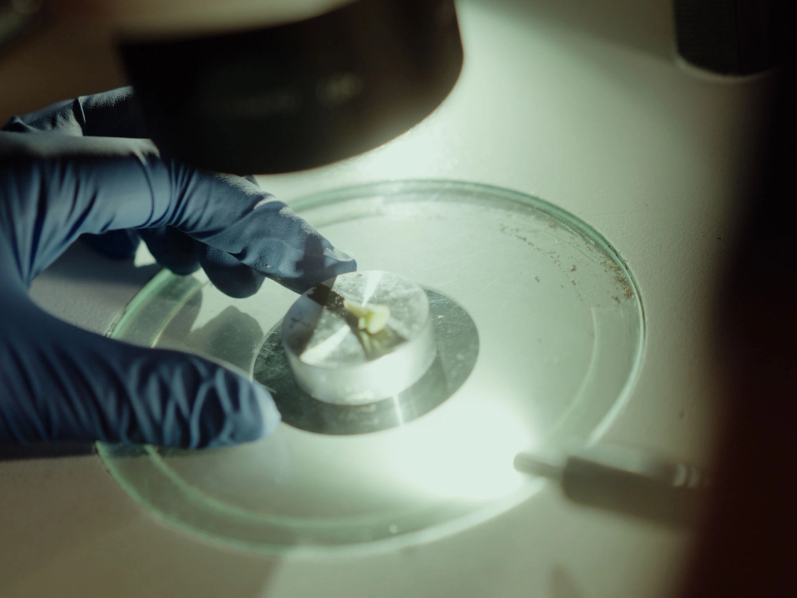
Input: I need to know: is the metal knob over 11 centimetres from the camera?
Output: Yep.
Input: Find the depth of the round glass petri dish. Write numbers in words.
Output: Eighteen centimetres.
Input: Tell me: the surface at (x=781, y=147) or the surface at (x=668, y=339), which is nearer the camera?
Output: The surface at (x=668, y=339).
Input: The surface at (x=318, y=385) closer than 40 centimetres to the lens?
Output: Yep.
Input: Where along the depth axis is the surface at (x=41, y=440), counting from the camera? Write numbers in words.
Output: Twenty centimetres.
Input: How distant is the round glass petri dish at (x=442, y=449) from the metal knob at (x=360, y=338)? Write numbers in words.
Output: Three centimetres.
